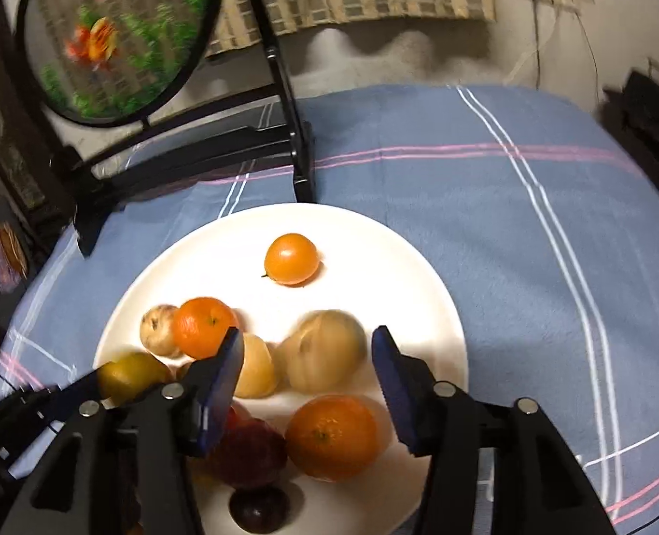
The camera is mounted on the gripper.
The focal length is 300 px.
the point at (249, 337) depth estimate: 160 millimeters.
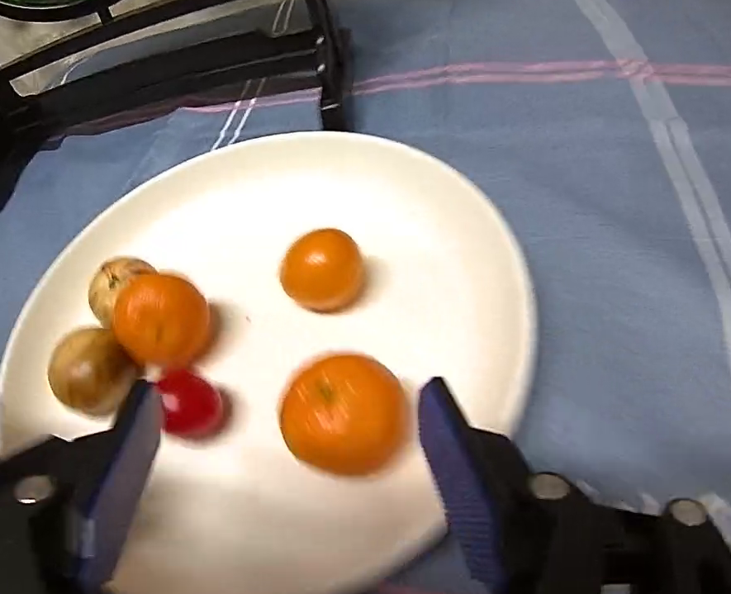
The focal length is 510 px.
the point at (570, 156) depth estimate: 264 millimeters.
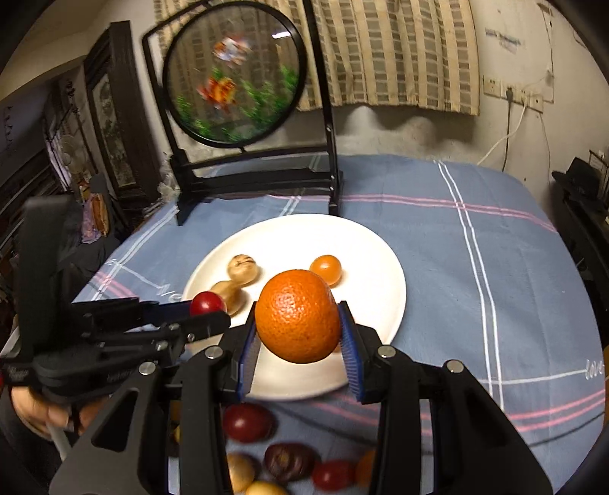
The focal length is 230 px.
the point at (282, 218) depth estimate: 348 millimeters.
